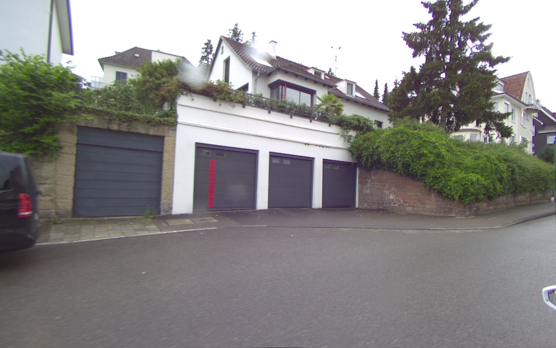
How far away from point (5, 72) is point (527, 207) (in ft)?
62.1

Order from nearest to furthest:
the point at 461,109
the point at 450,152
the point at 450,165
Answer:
the point at 450,165 < the point at 450,152 < the point at 461,109

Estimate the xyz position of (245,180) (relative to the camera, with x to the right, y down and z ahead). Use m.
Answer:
(-1.44, 0.17, 11.98)

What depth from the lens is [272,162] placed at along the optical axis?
12.7 metres

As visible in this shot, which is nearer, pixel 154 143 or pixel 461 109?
pixel 154 143

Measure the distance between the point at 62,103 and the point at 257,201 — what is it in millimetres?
7183

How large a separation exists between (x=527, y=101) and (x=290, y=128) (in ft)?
129

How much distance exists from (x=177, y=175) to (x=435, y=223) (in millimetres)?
8720

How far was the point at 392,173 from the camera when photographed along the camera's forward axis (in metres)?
13.8

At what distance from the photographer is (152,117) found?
9666mm

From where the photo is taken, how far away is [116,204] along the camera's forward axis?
9.35m

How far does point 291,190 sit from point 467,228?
710cm

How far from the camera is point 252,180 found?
39.6 ft

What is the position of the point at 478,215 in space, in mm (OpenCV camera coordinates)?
(7382, 1397, 10628)

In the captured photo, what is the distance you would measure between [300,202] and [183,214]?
5855 mm

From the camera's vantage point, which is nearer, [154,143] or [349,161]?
[154,143]

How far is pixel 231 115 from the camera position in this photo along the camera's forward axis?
11528mm

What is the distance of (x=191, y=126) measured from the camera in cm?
1048

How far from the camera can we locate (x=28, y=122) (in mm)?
7771

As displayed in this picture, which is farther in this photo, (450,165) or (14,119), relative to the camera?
(450,165)

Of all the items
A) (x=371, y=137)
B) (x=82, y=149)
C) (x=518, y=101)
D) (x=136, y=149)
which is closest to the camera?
(x=82, y=149)

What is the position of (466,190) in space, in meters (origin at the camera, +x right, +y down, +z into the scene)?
(7.20, 0.54, 11.02)

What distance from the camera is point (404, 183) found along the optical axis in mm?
13212
